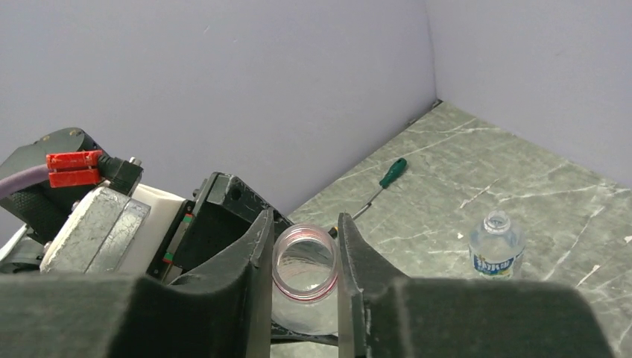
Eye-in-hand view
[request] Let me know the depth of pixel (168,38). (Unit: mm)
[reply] approx. 545 mm
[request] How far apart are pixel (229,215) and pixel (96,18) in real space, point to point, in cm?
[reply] approx. 48.9 cm
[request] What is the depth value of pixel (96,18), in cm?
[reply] approx. 49.0 cm
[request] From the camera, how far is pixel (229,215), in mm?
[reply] approx. 199 mm
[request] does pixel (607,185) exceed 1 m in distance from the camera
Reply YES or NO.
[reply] NO
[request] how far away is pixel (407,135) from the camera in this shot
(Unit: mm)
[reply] approx. 859 mm
